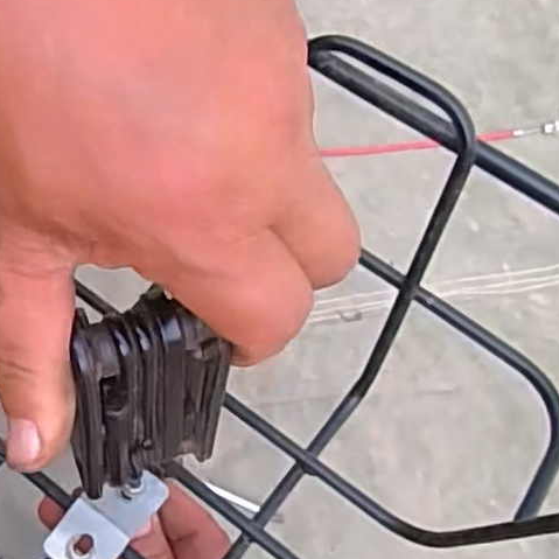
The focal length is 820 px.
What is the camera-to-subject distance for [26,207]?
168 millimetres

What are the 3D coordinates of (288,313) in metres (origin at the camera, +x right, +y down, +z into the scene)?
(0.001, 0.008, 0.195)

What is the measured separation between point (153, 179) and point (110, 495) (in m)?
0.185

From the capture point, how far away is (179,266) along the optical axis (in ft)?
0.575

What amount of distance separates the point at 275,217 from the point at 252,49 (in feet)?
0.119

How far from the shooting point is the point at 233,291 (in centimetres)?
18.2

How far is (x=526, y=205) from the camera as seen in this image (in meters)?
0.911

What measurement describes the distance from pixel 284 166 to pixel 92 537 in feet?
0.611

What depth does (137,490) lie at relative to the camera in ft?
1.028

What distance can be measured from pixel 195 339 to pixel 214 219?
54 mm

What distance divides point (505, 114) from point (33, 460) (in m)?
0.846

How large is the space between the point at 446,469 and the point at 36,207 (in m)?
0.654

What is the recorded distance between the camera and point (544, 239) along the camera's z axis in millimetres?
900

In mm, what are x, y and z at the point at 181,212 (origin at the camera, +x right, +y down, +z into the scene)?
(-21, -13, 167)

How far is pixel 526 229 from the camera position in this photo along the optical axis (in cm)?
90.1

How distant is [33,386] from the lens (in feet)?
0.628

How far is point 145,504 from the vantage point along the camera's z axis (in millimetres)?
313

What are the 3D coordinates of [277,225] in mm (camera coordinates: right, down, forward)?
(-2, -12, 188)
